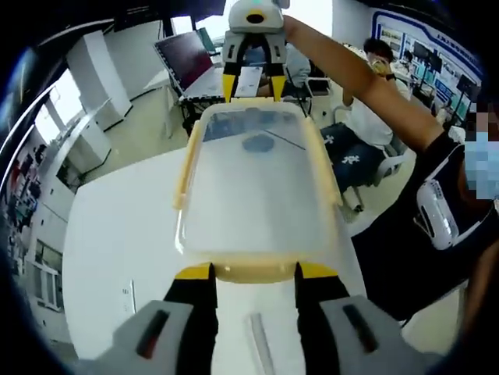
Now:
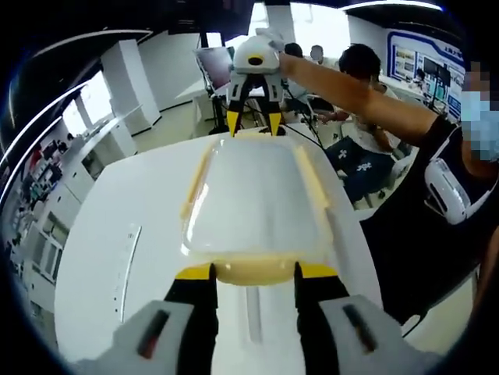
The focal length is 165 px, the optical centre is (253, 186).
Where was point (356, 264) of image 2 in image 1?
hidden
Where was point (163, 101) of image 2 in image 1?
[133, 91]
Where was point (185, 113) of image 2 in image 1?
[156, 100]
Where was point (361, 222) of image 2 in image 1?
[352, 238]
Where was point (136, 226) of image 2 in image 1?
[127, 279]
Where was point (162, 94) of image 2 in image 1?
[131, 83]
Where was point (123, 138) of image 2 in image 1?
[95, 138]
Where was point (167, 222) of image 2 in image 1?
[157, 276]
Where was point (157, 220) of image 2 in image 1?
[146, 274]
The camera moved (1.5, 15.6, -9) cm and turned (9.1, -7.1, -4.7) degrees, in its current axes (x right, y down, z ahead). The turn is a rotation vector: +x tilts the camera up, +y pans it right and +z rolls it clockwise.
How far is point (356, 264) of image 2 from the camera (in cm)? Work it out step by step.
Same point in image 1: hidden, so can't triangulate
Estimated depth ≈ 25.1 cm
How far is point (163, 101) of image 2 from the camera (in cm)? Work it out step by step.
Same point in image 1: (133, 91)
Lens distortion: too large to triangulate
Estimated depth ≈ 369.6 cm
